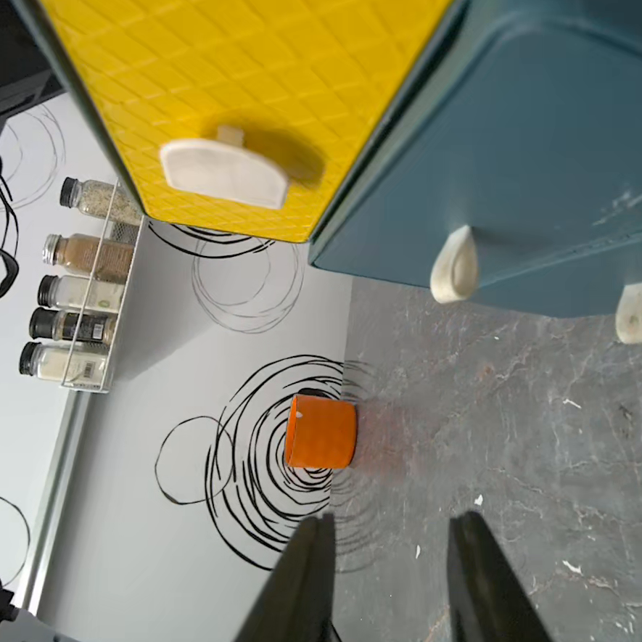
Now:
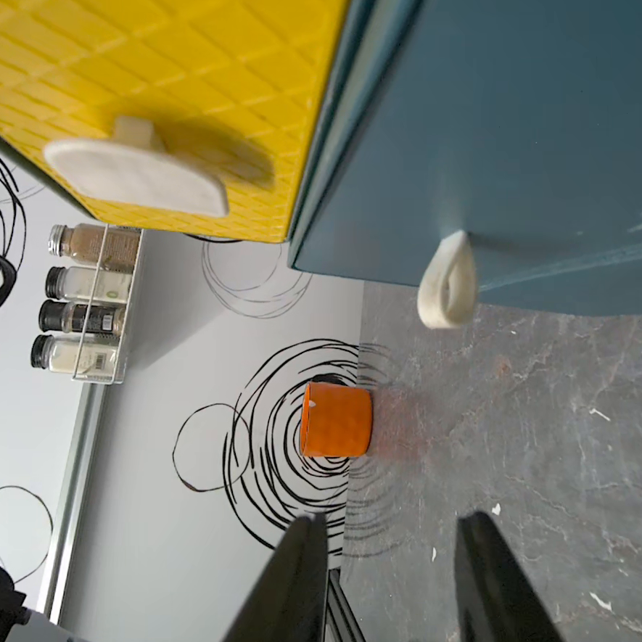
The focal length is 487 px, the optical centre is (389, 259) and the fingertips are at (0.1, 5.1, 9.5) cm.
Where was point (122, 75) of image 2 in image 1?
[240, 94]
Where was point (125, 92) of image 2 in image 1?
[236, 106]
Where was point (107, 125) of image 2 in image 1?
[208, 132]
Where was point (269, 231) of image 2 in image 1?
[297, 229]
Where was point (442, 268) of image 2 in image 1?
[451, 255]
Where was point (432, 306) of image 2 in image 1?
[443, 283]
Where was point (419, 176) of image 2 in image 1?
[438, 183]
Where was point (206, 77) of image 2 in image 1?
[303, 99]
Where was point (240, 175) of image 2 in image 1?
[294, 177]
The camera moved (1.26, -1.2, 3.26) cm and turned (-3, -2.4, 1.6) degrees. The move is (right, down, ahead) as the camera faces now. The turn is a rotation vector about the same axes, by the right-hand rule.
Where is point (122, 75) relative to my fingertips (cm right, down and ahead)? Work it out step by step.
Match in image 1: (240, 94)
Lens distortion: small
Without the rotation = (240, 94) rotated by (3, 2.4, -1.6) degrees = (255, 71)
Disparity in x = 255 - 122 = 133 px
Pixels from centre = 255 - 389 = -134 px
Depth = (focal length × move right - pixels from centre × move ahead) / disparity = (487 × 1.26 - (-134) × 3.26) / 133 = (613.62 - (-436.84)) / 133 = 1050.46 / 133 = 7.9 cm
Right of the camera ≈ -4.3 cm
Down from the camera ≈ -2.8 cm
Offset = (right, down, depth) - fingertips = (-4.3, -2.8, 7.9) - (0.1, 5.1, 9.5) = (-4.4, -7.9, -1.6) cm
Would the fingertips close on that exact spot? no
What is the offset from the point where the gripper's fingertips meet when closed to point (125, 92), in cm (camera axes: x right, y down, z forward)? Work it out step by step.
Match in image 1: (236, 106)
Lens distortion: small
Without the rotation = (236, 106) rotated by (3, 2.4, -1.6) degrees = (251, 84)
Disparity in x = 251 - 125 = 126 px
Pixels from centre = 251 - 389 = -138 px
Depth = (focal length × move right - pixels from centre × move ahead) / disparity = (487 × 1.26 - (-138) × 3.26) / 126 = (613.62 - (-449.88)) / 126 = 1063.5 / 126 = 8.4 cm
Right of the camera ≈ -4.6 cm
Down from the camera ≈ -2.7 cm
Offset = (right, down, depth) - fingertips = (-4.6, -2.7, 8.4) - (0.1, 5.1, 9.5) = (-4.7, -7.8, -1.1) cm
Would the fingertips close on that exact spot? no
